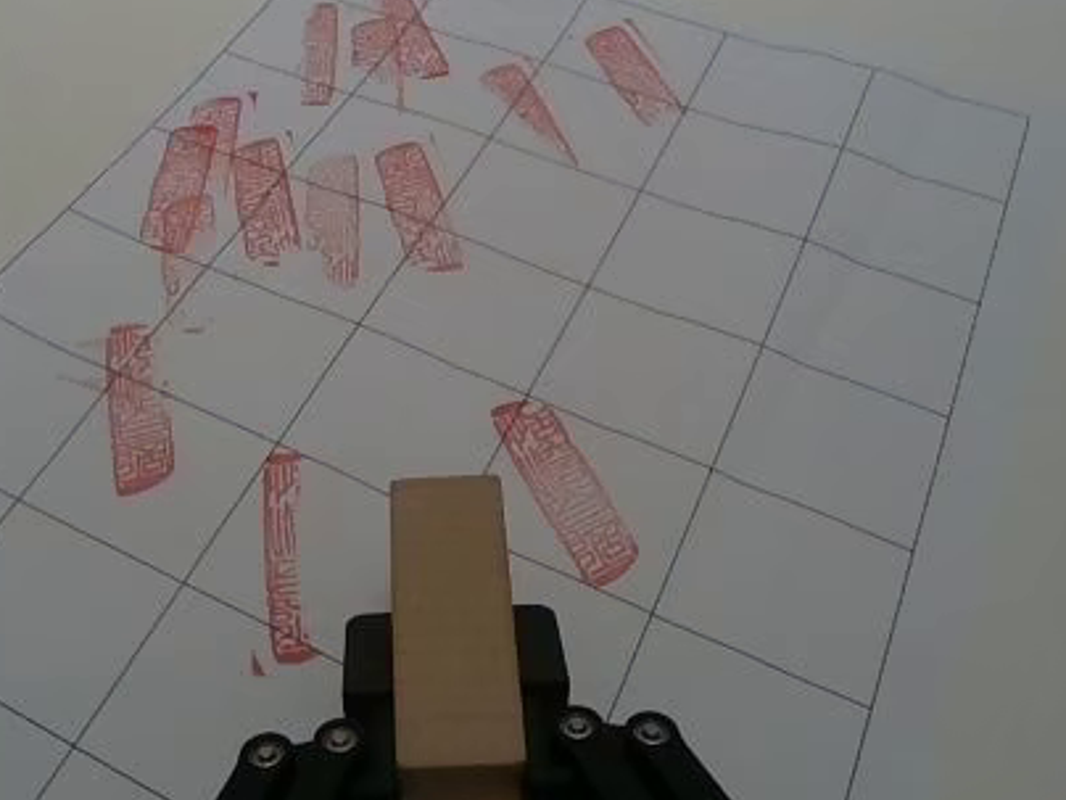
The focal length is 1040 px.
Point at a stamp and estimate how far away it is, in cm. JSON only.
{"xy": [560, 473], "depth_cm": 20.4}
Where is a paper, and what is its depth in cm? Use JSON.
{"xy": [642, 262], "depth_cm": 21.8}
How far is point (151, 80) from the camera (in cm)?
24.9
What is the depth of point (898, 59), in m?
0.24
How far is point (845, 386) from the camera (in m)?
0.20
